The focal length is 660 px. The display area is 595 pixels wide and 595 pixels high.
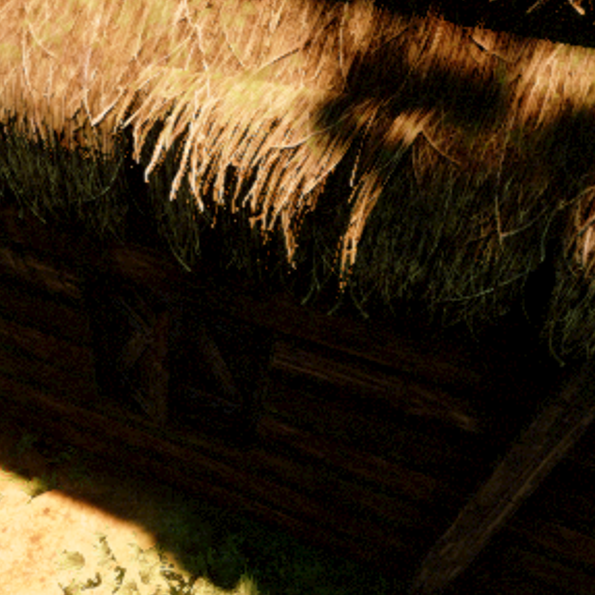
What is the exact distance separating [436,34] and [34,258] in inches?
96.5

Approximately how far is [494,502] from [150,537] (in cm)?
245

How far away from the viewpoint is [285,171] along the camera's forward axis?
2.07m

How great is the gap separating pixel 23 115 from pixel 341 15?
1184mm

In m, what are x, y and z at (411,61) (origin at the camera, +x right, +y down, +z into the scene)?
(0.34, -0.75, 2.18)

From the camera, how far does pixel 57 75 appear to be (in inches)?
89.4

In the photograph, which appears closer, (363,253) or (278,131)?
(278,131)

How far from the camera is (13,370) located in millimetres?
4542

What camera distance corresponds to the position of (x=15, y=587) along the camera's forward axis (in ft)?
14.2

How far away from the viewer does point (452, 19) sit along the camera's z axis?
219 cm

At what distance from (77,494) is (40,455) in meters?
0.47

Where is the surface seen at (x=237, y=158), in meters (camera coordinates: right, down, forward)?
(-0.20, -0.44, 2.10)

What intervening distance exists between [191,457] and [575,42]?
346 centimetres

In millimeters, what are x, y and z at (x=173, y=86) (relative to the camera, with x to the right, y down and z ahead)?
(-429, -710, 2185)

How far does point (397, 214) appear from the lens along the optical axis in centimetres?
220

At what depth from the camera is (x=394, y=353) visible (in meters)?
3.22

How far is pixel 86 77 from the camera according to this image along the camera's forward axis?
89.0 inches

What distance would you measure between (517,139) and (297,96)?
69 cm

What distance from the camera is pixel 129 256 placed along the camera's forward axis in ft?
10.8
